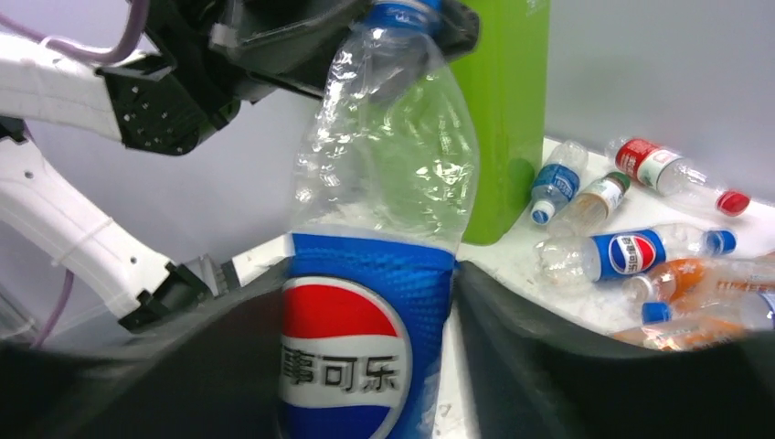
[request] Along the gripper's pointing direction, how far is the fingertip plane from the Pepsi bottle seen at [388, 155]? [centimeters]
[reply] Approx. 1.4 cm
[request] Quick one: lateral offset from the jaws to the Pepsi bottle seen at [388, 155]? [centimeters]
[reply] 0.4 cm right
